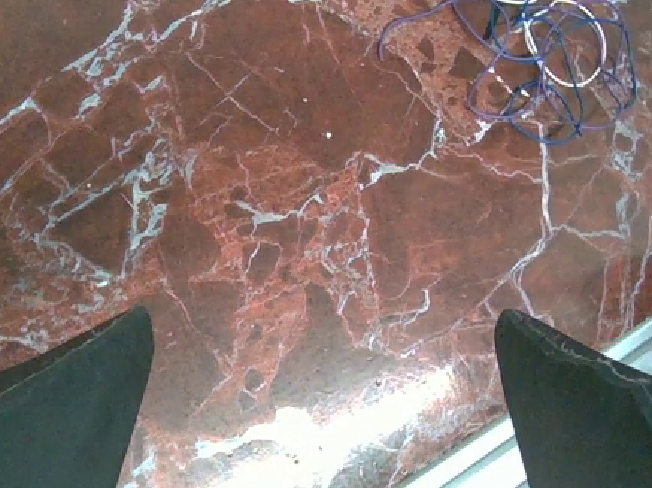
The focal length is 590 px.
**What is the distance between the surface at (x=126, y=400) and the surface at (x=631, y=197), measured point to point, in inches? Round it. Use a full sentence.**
Taking depth into account, the surface at (x=126, y=400) and the surface at (x=631, y=197) are 17 inches apart.

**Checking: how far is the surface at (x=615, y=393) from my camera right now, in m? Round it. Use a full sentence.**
The surface at (x=615, y=393) sits 0.09 meters from the camera.

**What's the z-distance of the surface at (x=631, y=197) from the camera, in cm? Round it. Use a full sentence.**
Relative to the camera, the surface at (x=631, y=197) sits at a depth of 45 centimeters.

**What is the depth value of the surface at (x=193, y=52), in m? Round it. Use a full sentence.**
The estimated depth of the surface at (x=193, y=52) from the camera is 0.33 meters.

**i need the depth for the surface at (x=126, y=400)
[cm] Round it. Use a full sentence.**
The depth of the surface at (x=126, y=400) is 13 centimeters.

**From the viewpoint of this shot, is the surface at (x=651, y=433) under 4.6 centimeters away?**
no

